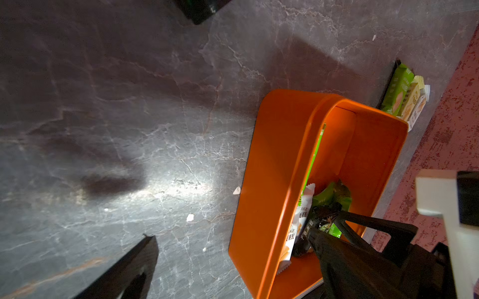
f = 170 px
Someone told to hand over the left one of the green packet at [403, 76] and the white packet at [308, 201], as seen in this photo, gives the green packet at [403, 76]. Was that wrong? Yes.
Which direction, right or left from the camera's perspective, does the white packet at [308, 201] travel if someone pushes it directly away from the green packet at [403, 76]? Left.
